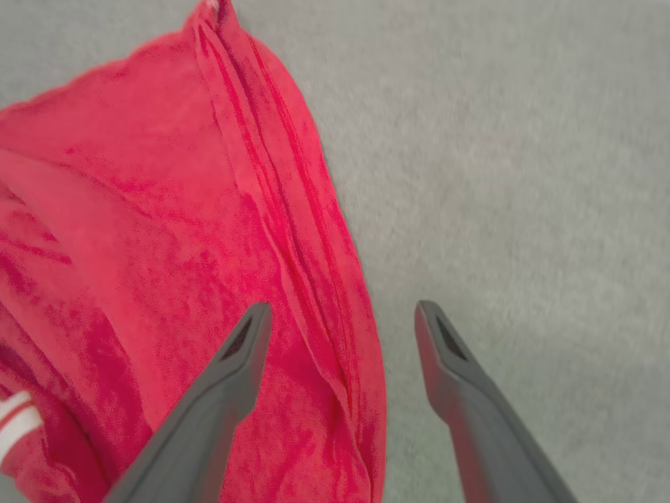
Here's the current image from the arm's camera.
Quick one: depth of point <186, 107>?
~203 mm
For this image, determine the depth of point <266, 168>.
~180 mm
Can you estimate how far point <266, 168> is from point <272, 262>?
~49 mm
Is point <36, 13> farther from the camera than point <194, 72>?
Yep
